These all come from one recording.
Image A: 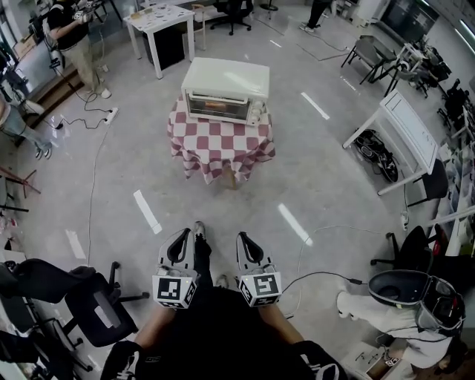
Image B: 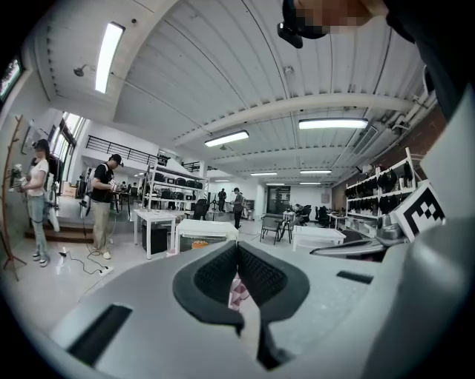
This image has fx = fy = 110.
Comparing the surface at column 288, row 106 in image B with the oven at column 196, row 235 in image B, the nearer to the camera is the oven at column 196, row 235 in image B.
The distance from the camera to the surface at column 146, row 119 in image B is 6.7 ft.
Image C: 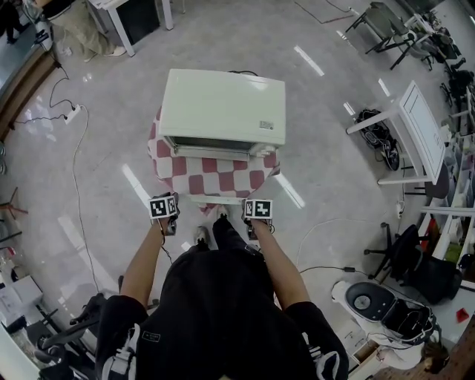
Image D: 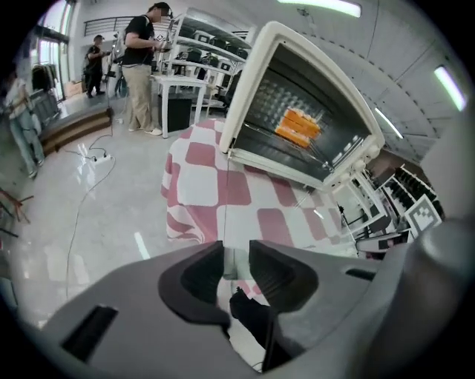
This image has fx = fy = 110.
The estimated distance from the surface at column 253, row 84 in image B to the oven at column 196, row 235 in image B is 6.7 ft.
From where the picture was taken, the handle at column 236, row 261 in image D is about 0.4 ft away.
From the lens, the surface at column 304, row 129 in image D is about 0.8 ft away.
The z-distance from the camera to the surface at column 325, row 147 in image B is 8.8 ft.
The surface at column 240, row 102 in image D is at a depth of 0.5 ft.
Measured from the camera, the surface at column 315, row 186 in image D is 1.0 ft away.
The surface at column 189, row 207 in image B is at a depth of 18.4 ft.
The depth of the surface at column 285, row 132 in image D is 0.8 ft.
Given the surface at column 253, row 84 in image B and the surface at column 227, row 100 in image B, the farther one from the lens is the surface at column 227, row 100 in image B.
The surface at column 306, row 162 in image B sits 13.0 ft from the camera.
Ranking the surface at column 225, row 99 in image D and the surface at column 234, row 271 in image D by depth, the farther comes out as the surface at column 225, row 99 in image D.
